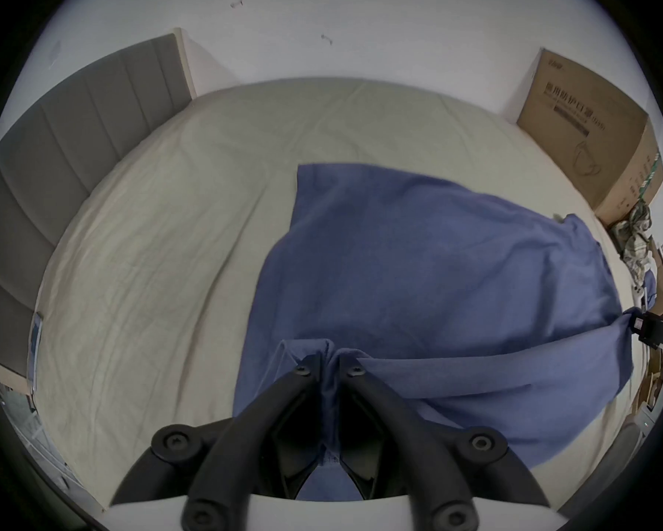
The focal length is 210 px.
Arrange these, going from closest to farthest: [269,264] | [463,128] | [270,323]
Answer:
[270,323], [269,264], [463,128]

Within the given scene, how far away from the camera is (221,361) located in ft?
0.407

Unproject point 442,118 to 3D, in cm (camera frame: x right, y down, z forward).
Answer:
(26.8, -35.2, 37.7)

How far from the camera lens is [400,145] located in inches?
10.80

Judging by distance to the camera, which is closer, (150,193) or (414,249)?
(414,249)

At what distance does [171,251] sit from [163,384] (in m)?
0.125

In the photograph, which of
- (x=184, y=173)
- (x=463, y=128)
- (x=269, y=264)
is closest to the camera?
(x=269, y=264)

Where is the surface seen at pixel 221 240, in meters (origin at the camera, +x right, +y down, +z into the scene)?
(-0.102, -0.023, 0.177)

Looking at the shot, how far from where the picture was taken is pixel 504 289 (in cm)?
15.2

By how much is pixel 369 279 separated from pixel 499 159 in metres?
0.408

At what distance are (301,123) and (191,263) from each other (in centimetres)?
29.3

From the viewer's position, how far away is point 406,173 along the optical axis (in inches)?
8.16

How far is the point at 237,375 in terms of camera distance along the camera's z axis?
120 millimetres

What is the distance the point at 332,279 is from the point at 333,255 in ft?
0.070

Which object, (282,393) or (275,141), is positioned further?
(275,141)

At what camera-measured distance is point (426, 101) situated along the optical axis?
1.512 feet

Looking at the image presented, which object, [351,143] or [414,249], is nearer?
[414,249]

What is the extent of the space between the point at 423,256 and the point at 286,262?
0.113m

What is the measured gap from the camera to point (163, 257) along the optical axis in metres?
0.167

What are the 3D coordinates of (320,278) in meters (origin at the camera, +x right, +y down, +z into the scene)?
(-0.009, 0.010, 0.156)

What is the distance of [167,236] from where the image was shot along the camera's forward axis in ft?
0.592

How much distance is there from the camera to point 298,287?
0.500 feet

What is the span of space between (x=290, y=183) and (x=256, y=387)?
0.198m
